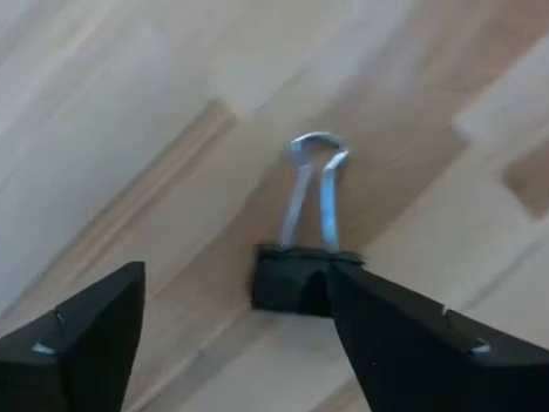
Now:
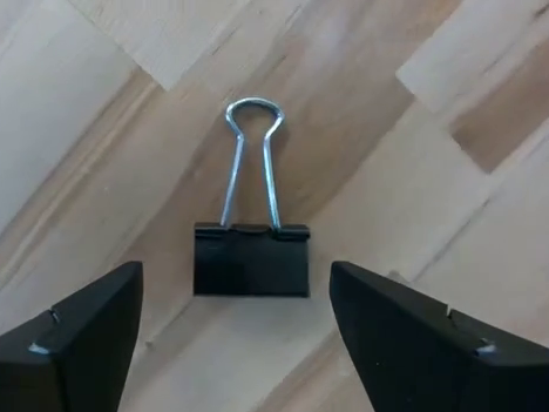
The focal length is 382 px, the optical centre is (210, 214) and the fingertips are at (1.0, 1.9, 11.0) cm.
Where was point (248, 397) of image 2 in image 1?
out of view
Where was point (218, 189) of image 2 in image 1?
[280, 214]
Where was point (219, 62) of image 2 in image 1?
[291, 99]
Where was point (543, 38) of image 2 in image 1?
out of view
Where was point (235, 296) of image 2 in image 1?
[288, 313]
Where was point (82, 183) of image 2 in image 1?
[158, 196]
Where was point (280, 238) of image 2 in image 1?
[335, 262]
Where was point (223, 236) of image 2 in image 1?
[281, 256]
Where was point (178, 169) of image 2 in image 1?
[245, 192]
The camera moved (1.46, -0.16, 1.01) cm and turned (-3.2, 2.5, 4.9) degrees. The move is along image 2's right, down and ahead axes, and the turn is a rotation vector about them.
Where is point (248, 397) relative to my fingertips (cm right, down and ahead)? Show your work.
In image 1: out of view, so can't triangulate
Depth by eye ≈ 13.1 cm
Right of the camera = (x − centre x) × depth ÷ focal length = (248 − 210) × 13.1 ÷ 382 = 1.3 cm
Down from the camera = (y − centre y) × depth ÷ focal length = (397 − 214) × 13.1 ÷ 382 = 6.3 cm
From the fingertips = (right, down, depth) − fingertips = (1.3, 6.3, 13.1) − (1.0, 1.9, 11.0) = (0.3, 4.4, 2.1) cm
Between the fingers? no
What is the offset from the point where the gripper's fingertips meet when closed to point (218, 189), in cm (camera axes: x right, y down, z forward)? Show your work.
In image 1: (280, 214)
Lens distortion: small
With the camera's turn undone = (280, 214) rotated by (3.2, -2.5, -4.9) degrees = (262, 187)
Disparity in x = 262 − 218 = 44 px
Pixels from centre = 262 − 210 = 52 px
Depth = (focal length × move right − pixels from centre × move ahead) ÷ disparity = (382 × 1.46 − 52 × 1.01) ÷ 44 = (557.72 − 52.52) ÷ 44 = 505.2 ÷ 44 = 11.5 cm
Right of the camera = (x − centre x) × depth ÷ focal length = (218 − 210) × 11.5 ÷ 382 = 0.2 cm
Down from the camera = (y − centre y) × depth ÷ focal length = (189 − 214) × 11.5 ÷ 382 = -0.8 cm
From the fingertips = (right, down, depth) − fingertips = (0.2, -0.8, 11.5) − (1.0, 1.9, 11.0) = (-0.8, -2.7, 0.5) cm
Between the fingers? no
